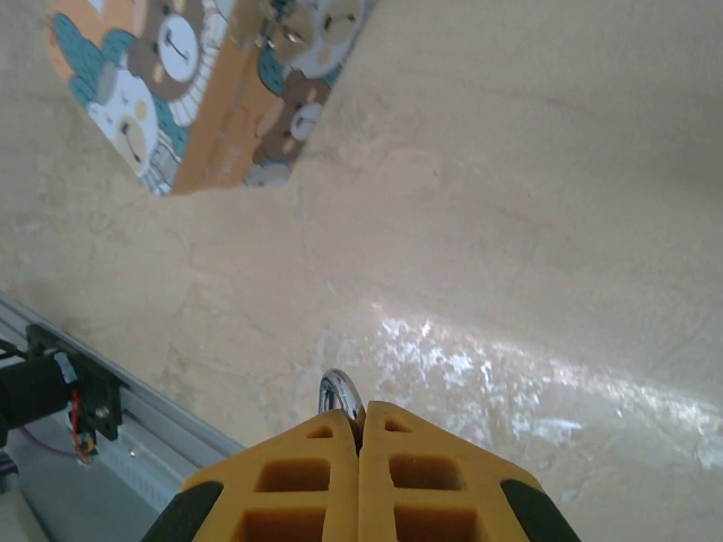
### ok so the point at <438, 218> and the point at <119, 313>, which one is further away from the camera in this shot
My answer is the point at <119, 313>.

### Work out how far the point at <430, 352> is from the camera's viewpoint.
Depth: 21.3 centimetres.

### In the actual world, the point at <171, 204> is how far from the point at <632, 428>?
Just about 30.4 centimetres.

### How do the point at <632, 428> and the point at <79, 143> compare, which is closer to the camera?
It looks like the point at <632, 428> is nearer.

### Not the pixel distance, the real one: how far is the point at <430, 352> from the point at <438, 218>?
It's about 6.5 centimetres.

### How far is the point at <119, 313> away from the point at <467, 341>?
It's about 33.2 centimetres.

